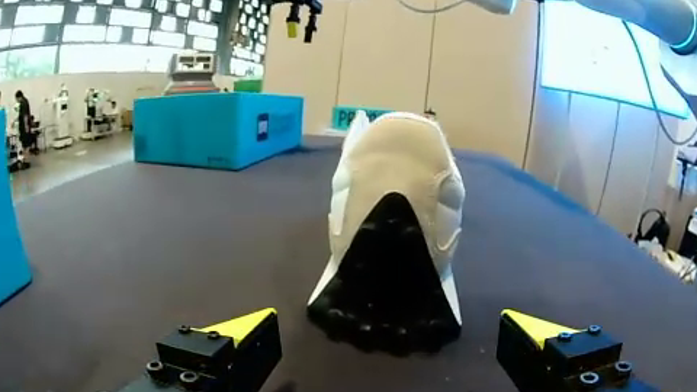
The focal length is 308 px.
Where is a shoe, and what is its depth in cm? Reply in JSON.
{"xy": [391, 227], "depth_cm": 14.0}
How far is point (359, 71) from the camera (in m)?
2.39
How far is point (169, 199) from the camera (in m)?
0.33
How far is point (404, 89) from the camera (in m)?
2.31
